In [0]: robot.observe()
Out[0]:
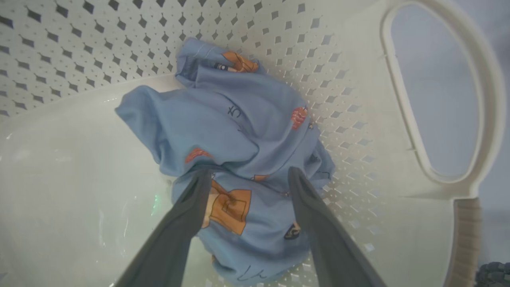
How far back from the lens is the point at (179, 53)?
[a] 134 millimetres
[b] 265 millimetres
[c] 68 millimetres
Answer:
a
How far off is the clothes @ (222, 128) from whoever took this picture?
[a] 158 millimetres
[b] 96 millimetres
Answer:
b
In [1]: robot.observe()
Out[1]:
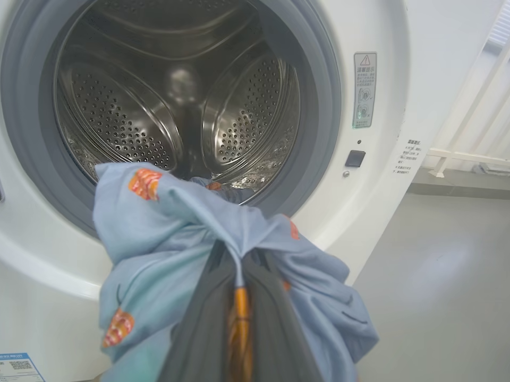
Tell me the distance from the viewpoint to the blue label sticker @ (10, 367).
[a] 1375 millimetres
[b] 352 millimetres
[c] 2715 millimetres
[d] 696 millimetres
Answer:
b
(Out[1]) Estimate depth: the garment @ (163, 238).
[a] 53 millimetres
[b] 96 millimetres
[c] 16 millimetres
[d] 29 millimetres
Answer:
b
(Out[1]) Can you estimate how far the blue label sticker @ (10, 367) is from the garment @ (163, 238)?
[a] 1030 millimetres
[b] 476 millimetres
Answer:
b
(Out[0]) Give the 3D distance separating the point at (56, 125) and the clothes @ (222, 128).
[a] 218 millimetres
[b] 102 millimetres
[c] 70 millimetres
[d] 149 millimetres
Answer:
d
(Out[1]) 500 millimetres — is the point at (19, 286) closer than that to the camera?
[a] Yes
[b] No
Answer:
a
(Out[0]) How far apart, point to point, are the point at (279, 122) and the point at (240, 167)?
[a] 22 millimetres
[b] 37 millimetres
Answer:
b
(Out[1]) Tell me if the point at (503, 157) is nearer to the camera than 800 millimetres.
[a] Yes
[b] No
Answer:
b
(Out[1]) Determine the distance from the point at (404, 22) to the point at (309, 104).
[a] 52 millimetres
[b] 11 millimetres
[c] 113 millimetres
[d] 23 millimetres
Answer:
c
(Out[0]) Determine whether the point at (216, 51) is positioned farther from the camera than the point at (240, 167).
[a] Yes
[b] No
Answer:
a
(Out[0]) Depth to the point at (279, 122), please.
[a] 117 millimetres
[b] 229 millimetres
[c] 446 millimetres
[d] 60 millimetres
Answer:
a
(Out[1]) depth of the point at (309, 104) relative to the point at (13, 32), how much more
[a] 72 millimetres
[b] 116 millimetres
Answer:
b
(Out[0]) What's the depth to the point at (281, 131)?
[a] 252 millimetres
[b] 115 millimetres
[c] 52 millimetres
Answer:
b
